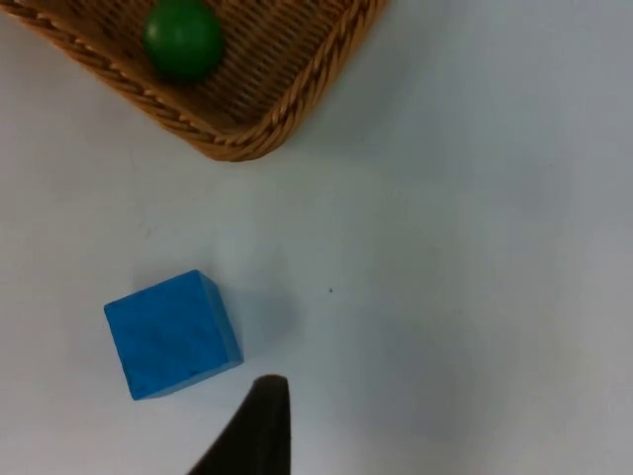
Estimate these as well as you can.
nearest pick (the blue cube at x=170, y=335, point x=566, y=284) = The blue cube at x=170, y=335
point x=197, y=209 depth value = 36 centimetres
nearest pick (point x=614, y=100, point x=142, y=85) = Point x=142, y=85
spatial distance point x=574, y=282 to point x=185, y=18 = 26 centimetres
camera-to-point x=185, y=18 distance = 34 centimetres
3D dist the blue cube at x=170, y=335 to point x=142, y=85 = 13 centimetres
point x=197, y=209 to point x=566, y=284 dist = 22 centimetres
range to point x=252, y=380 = 34 centimetres
